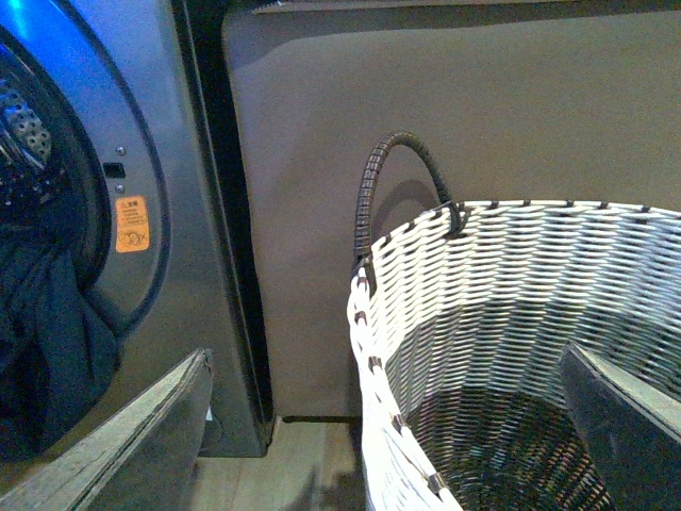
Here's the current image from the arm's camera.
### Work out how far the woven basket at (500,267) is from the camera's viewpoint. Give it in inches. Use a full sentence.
The camera is separated from the woven basket at (500,267) by 17.5 inches.

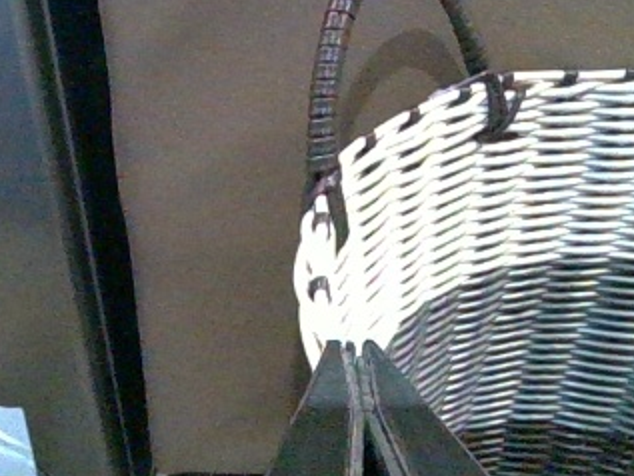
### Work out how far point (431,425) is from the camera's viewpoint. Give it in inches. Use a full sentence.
The camera is separated from point (431,425) by 3.3 inches.

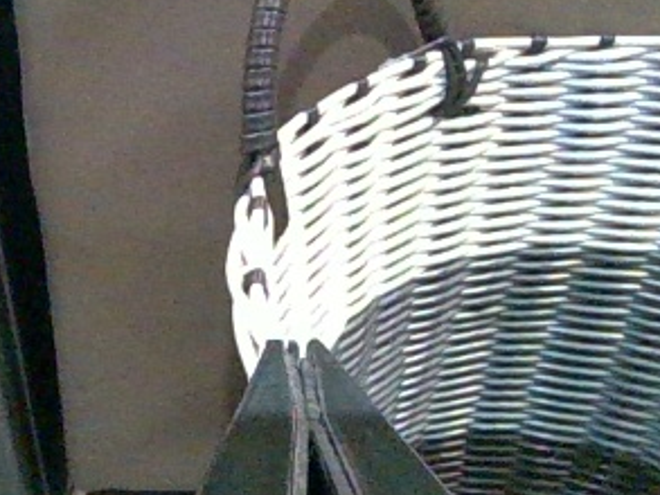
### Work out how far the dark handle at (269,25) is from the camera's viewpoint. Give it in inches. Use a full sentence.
The camera is separated from the dark handle at (269,25) by 11.6 inches.

